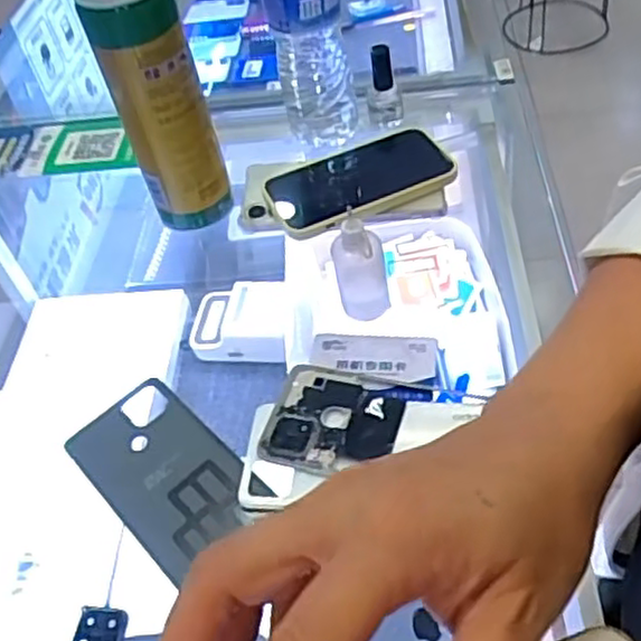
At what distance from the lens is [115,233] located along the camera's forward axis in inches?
40.81

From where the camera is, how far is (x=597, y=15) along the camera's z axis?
2.317m

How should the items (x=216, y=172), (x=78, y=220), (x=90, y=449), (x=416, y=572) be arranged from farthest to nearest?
(x=78, y=220), (x=216, y=172), (x=90, y=449), (x=416, y=572)

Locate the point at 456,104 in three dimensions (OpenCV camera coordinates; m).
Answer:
(0.129, -0.204, 0.695)

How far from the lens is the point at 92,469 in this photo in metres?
0.489

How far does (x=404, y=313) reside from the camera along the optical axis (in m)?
0.762

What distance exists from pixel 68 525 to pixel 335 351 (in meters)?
0.348

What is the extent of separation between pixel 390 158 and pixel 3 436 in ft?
1.590

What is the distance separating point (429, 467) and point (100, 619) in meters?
0.283

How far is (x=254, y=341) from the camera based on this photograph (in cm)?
83.0

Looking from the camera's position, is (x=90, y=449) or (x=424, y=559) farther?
(x=90, y=449)

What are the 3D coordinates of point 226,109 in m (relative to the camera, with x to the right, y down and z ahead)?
(-0.093, -0.208, 0.735)

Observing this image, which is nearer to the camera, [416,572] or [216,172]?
[416,572]

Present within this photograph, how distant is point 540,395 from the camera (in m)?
0.251

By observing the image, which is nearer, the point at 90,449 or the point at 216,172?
the point at 90,449

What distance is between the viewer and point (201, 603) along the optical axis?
207mm

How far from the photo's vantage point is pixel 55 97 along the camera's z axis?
101.99 inches

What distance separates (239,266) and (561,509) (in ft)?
2.432

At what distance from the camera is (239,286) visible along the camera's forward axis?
0.864m

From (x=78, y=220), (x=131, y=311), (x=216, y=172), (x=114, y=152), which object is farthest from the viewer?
(x=78, y=220)

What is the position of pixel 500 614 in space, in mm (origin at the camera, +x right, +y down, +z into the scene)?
(46, 74, 197)

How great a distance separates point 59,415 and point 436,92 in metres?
0.512

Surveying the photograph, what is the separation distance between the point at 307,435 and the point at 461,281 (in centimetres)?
36.2
